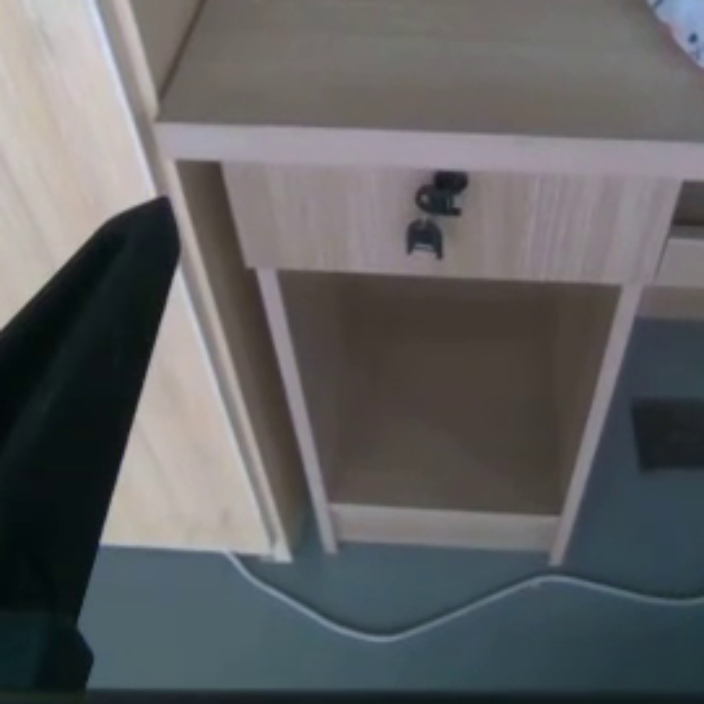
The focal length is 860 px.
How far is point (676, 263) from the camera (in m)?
0.57
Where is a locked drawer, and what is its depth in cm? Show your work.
Position in the image: (429, 224)
Edge pixels: (236, 217), (667, 231)
Size in the image = sqrt((667 - 236)**2 + (231 - 217)**2) = 431 px
Actual size ~ 27.3 cm
Depth = focal length * actual size / size in the image = 860 * 27.3 / 431 = 54.5 cm
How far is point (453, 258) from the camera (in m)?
0.56
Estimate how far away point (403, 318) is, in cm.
103.7
